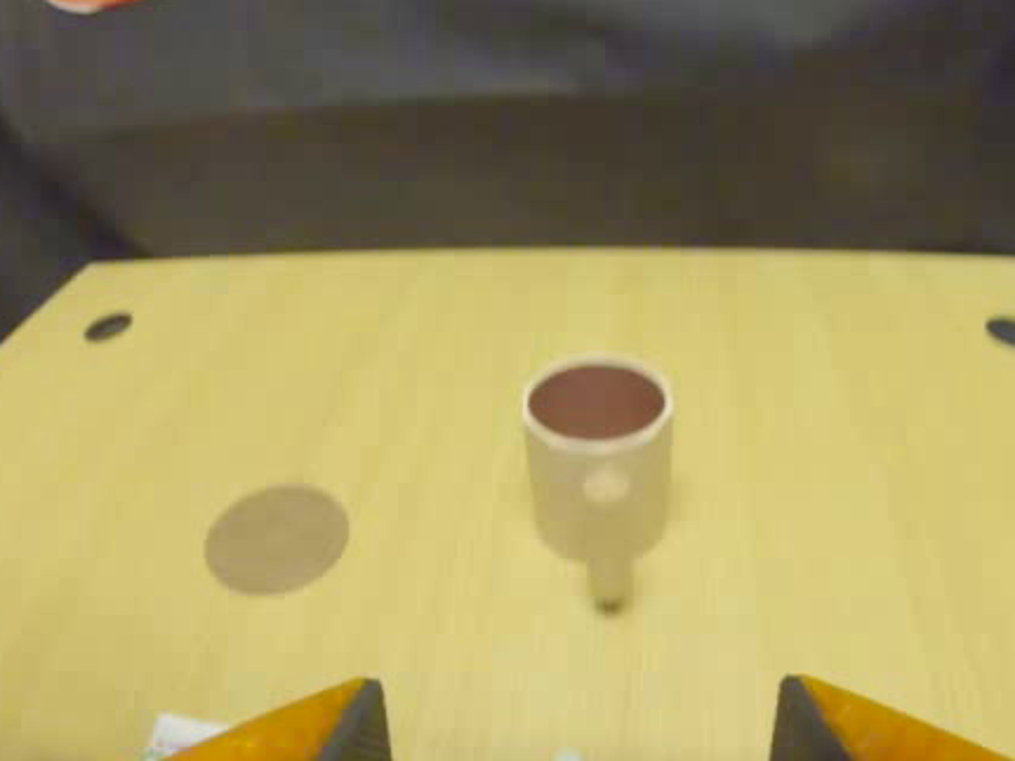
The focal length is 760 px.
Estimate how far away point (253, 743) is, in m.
0.108
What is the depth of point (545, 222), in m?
0.711
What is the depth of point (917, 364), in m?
0.563
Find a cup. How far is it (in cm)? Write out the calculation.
Position in the image: (594, 401)
Endpoints: (531, 482), (667, 482)
Size in pixels = 667 − 531 = 136 px
Real size ≈ 7.0 cm
Distance = focal length × real size ÷ size in pixels = 760 × 7.0 ÷ 136 = 39.1 cm
